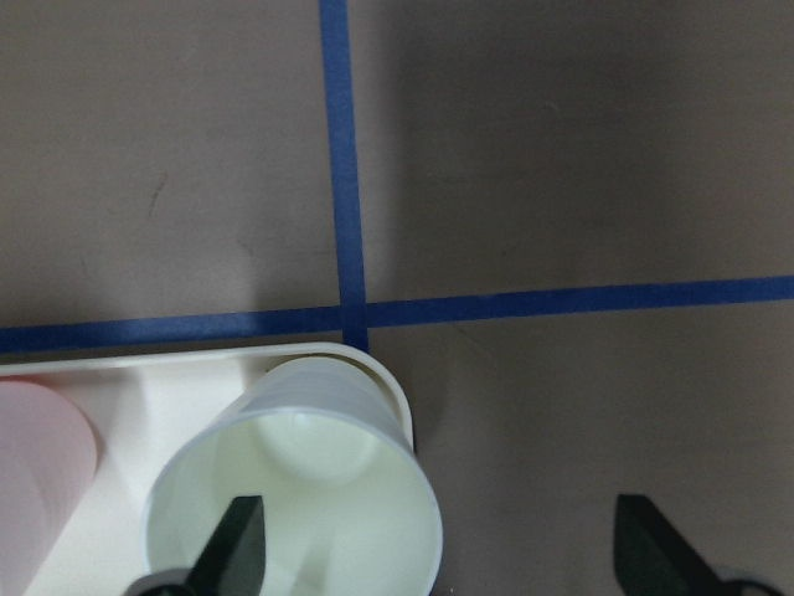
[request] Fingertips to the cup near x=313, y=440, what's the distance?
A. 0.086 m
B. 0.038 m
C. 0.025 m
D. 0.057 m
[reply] A. 0.086 m
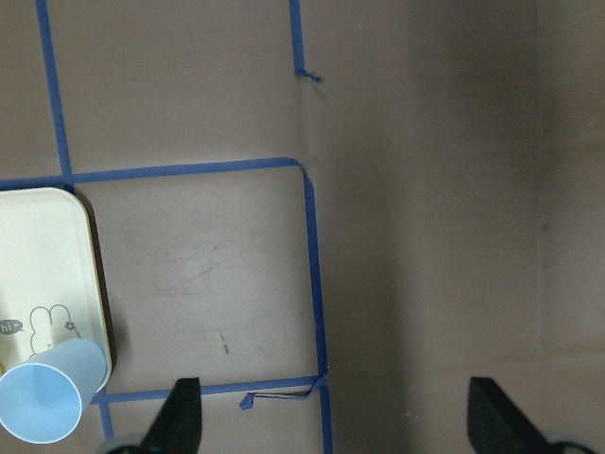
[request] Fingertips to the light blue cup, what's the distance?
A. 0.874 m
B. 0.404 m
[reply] B. 0.404 m
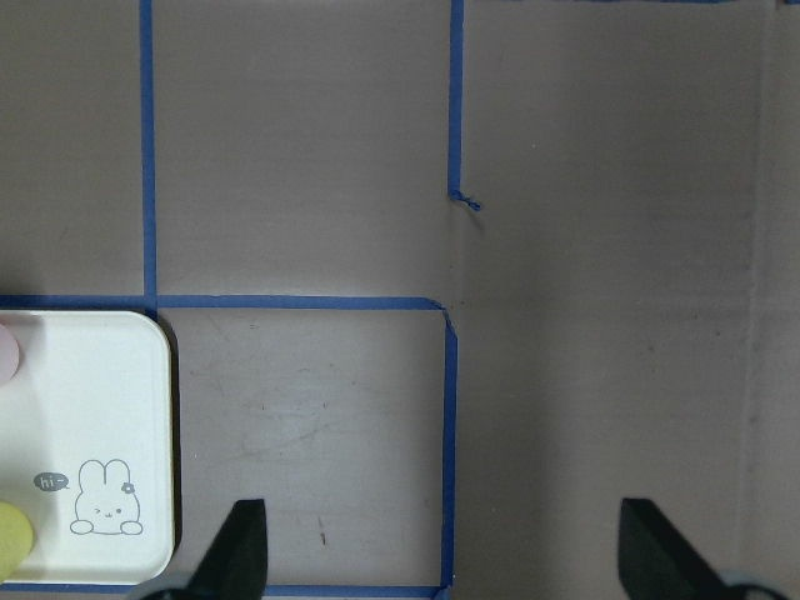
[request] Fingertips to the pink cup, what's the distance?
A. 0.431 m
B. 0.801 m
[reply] A. 0.431 m
